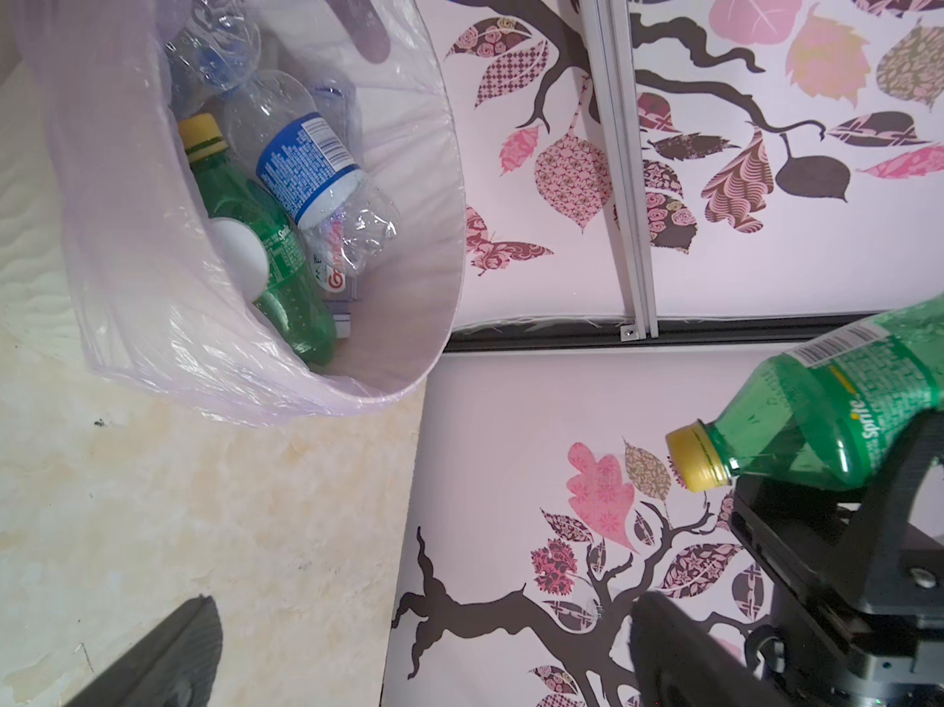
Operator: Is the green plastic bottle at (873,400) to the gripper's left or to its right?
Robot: Easy: right.
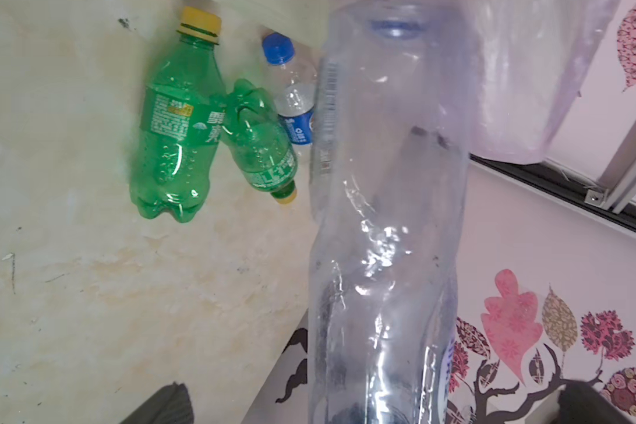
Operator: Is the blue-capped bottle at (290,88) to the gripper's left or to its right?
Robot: Easy: left.
